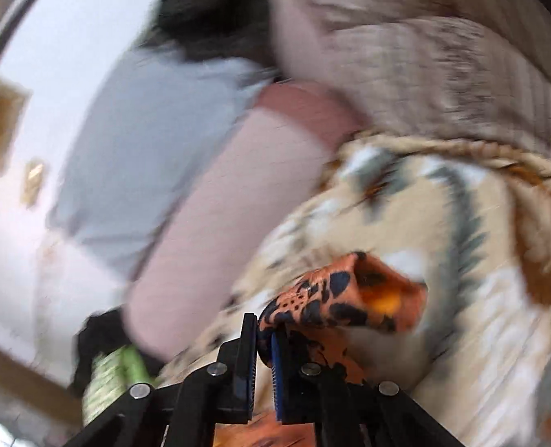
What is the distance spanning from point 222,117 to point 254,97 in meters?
0.084

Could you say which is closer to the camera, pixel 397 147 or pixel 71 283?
pixel 397 147

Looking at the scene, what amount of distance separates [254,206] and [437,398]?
1.276 ft

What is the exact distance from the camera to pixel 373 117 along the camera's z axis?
14.22 inches

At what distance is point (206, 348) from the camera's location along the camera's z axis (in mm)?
474

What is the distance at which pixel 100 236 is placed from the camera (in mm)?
533

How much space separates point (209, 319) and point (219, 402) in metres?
0.472

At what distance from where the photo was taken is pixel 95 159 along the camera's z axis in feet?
1.579

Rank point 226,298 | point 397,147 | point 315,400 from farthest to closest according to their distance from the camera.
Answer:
point 226,298, point 397,147, point 315,400

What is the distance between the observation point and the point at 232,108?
0.487m

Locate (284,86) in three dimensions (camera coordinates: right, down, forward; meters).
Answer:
(0.022, -0.286, 0.466)

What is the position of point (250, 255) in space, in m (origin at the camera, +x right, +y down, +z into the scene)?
(-0.045, 0.057, 0.454)

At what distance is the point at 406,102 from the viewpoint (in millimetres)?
272

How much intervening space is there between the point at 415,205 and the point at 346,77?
0.250 metres

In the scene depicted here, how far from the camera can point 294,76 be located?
50.3 centimetres

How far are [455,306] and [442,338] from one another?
1.26 inches

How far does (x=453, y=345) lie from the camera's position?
0.526 ft

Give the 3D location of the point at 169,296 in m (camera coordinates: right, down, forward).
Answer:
(-0.230, 0.155, 0.494)

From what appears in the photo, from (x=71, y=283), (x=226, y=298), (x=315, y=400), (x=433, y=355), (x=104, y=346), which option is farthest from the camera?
(x=71, y=283)

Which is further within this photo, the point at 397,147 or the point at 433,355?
the point at 397,147

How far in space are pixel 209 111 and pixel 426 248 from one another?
470 mm

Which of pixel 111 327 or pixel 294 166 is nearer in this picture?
pixel 294 166

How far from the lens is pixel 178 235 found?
0.502 meters
